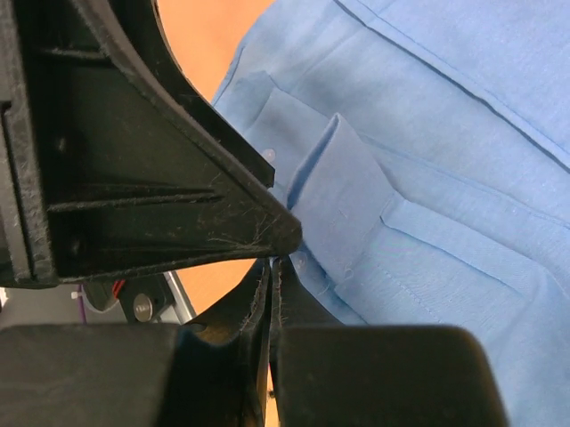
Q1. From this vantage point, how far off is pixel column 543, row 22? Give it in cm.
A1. 19.0

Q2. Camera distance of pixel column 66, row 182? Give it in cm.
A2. 10.3

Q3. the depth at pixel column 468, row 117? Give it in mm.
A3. 211

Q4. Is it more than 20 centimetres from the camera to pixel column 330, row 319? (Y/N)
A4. N

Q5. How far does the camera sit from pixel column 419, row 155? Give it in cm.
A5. 22.5

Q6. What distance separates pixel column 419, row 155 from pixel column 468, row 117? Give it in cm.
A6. 3.5

